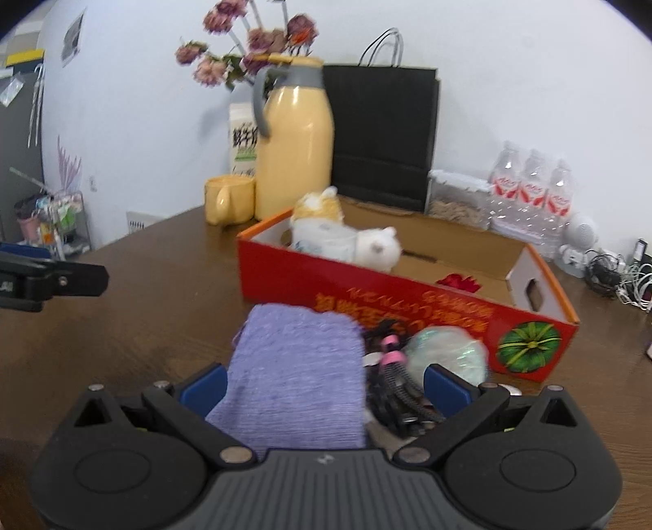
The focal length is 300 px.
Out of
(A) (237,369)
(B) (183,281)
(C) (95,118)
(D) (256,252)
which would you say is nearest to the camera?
(A) (237,369)

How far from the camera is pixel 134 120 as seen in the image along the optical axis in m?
0.900

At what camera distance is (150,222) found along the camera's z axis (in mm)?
1086

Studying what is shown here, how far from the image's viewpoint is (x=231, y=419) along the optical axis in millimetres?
163

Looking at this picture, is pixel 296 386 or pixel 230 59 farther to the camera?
pixel 230 59

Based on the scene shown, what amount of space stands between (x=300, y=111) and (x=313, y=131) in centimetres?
4.3

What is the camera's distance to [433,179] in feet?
1.655

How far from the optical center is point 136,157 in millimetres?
975

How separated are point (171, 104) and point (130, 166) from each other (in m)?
0.381

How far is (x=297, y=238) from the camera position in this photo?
0.292 meters

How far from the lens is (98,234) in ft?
4.475

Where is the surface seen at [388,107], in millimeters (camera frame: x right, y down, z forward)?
(117, -355, 490)

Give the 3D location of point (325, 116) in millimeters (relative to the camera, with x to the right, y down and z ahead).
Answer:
(-3, -308, 462)

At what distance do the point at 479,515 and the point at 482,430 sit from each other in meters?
0.036

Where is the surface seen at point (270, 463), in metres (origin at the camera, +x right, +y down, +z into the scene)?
(-0.011, 0.034, 0.053)

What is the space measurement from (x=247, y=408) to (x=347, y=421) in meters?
0.063

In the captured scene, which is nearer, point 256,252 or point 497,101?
point 256,252

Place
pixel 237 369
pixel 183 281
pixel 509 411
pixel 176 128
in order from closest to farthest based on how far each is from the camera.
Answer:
pixel 509 411
pixel 237 369
pixel 183 281
pixel 176 128

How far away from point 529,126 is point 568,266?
316 millimetres

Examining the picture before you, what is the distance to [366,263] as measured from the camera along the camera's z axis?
0.343 meters

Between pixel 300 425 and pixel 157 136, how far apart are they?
1.161 meters

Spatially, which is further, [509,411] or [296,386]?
[296,386]

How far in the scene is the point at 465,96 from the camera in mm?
500
